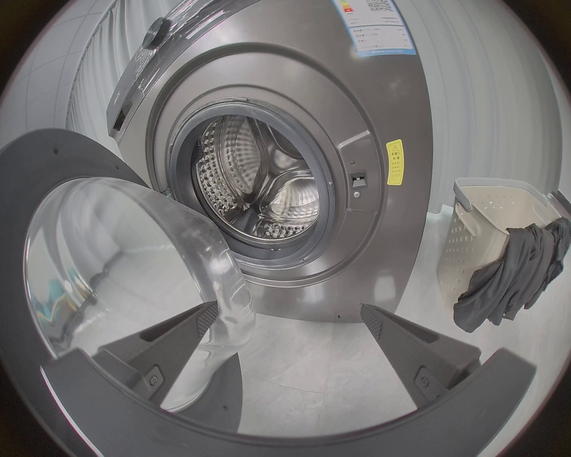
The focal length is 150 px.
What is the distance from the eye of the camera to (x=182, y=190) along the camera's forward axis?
0.284m

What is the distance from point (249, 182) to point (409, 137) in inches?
20.19

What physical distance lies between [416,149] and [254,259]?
35.1cm

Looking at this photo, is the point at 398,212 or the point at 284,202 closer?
the point at 398,212

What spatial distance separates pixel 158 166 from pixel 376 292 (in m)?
0.538

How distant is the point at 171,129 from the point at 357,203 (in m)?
0.322

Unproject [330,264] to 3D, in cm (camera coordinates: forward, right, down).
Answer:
(28.0, 8.5, 6.7)

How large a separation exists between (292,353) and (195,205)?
518 mm

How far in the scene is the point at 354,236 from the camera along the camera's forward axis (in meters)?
0.231

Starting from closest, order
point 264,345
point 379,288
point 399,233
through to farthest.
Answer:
point 399,233 < point 379,288 < point 264,345

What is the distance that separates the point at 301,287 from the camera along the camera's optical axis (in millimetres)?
349

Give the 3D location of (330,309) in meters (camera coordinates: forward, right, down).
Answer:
(0.386, 0.122, 0.222)

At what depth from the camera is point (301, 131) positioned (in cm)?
16.6

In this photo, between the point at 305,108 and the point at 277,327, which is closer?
the point at 305,108

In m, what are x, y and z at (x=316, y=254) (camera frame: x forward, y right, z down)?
(0.277, 0.056, 0.048)

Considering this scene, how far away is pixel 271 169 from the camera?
1.641 feet

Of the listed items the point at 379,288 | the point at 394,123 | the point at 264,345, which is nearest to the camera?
the point at 394,123

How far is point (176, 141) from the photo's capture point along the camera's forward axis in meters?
0.207

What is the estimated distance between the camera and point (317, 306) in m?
0.389

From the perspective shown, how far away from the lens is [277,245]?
1.198ft

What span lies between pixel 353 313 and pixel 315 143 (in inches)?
16.58

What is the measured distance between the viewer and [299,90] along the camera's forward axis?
0.442 ft

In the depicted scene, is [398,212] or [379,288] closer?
[398,212]
